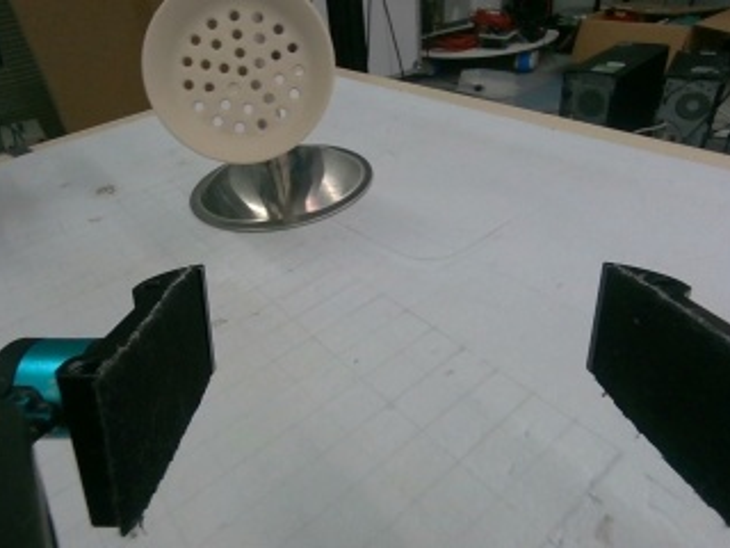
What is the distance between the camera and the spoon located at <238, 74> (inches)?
I'd say 12.6 in.

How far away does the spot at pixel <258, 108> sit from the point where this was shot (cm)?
Close to 33.2 cm.

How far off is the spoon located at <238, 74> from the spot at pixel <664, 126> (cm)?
I'd say 157.5 cm.

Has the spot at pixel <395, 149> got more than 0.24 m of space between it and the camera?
Yep

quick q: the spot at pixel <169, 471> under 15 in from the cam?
Yep

